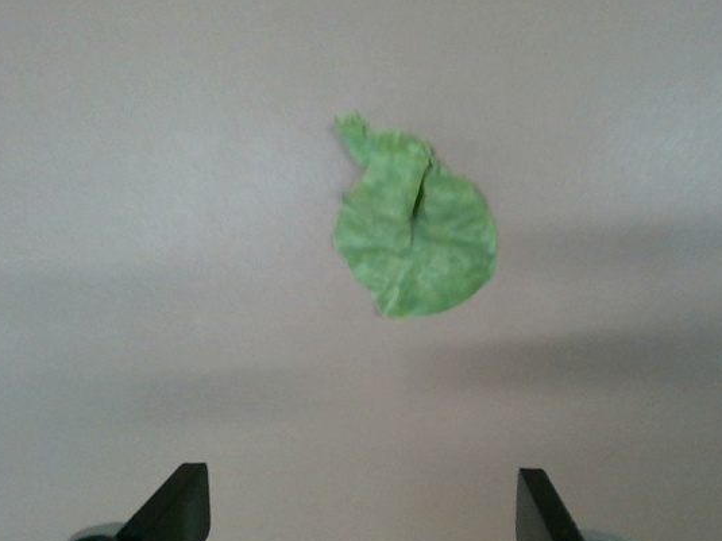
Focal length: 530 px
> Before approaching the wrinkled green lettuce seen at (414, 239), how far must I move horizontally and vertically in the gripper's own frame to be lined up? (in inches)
Right 0.9 inches, up 3.3 inches.
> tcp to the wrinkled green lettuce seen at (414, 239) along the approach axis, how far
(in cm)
19.9 centimetres.
